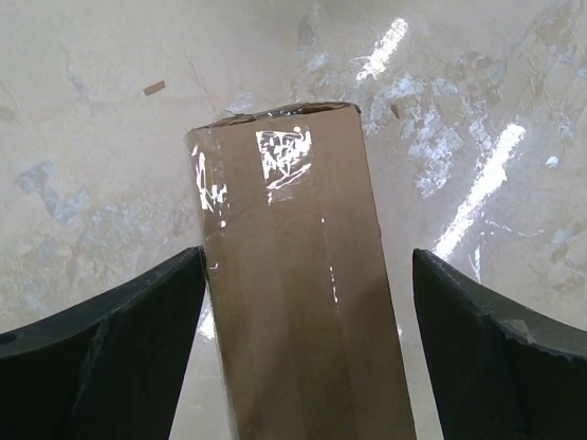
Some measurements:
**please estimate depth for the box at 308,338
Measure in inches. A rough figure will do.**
5

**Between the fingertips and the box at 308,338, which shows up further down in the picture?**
the box at 308,338

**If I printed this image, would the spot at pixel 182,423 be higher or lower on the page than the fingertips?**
lower

